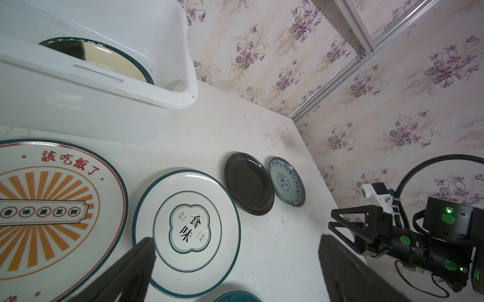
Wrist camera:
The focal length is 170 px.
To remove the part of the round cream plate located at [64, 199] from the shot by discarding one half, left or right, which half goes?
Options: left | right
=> left
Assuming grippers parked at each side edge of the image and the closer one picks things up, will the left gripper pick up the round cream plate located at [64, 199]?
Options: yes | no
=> yes
